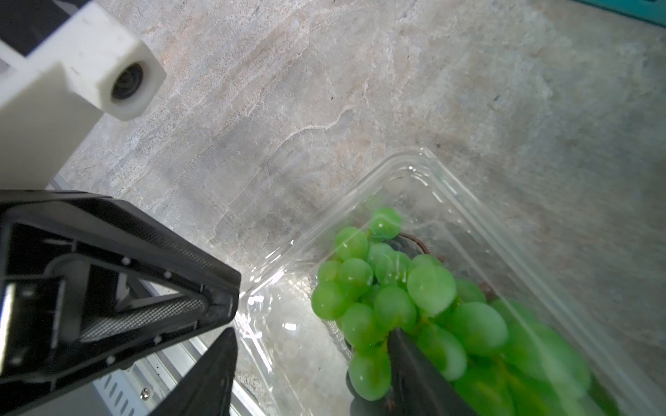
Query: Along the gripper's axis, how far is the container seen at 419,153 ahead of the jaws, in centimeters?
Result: 10.5 cm
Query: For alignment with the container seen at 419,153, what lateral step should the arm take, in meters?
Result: right: 0.069 m
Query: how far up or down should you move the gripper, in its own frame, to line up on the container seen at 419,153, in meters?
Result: up: 0.046 m
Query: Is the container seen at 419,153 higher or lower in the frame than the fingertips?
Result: higher
